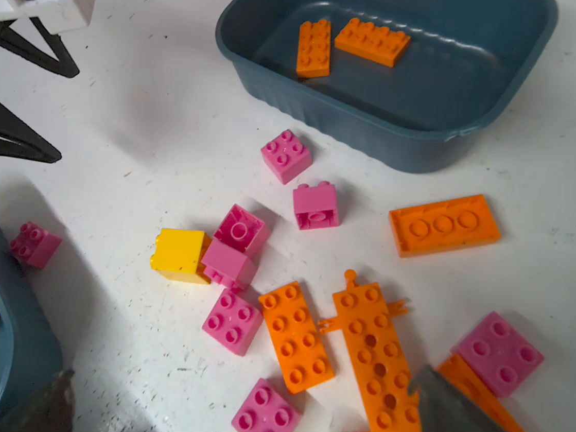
Q1. Where would you grab the orange brick near (449, 225), its left or right side, to pull it in toward the middle of the image?
A) left
B) right
A1. A

Q2. Were the wrist camera rolled upside down about its lens axis, would the pink brick near (233, 323) show up to the left or right of the pink square lego near (493, 349)?
A) right
B) left
A2. A

Q3. If you average the pixel positions of the pink square lego near (493, 349) and the pink brick near (233, 323), is the result to the left or right of the pink square lego near (493, 349)?
A) right
B) left
A3. B

